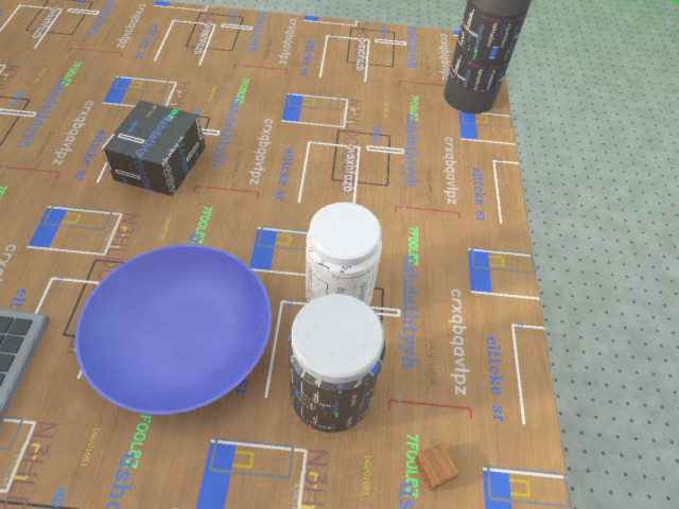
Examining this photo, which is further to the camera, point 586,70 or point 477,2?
point 586,70

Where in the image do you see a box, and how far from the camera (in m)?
(155, 147), 0.627 m

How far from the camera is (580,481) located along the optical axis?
1395 mm

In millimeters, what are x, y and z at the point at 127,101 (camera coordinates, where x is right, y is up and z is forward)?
(-293, 212, 752)

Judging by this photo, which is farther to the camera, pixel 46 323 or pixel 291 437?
pixel 46 323

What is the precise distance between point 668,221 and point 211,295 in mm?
1895

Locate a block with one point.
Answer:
(436, 467)

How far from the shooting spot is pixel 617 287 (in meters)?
1.754

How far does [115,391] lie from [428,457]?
28.4cm

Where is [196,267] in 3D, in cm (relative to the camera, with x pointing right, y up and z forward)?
(-15.2, -1.4, 57.8)

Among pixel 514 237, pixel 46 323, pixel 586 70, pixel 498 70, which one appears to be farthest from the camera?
pixel 586 70

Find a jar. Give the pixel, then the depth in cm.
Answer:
[343,252], 47.6 cm

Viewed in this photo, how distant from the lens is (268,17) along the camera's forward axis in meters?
0.889

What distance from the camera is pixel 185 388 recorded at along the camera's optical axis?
51.1 cm

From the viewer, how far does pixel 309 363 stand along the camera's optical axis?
1.324 ft

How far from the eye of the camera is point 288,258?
24.15 inches

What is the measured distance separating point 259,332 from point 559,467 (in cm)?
30.5

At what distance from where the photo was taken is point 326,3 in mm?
2632

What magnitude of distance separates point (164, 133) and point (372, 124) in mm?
278

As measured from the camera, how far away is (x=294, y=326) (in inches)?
16.58
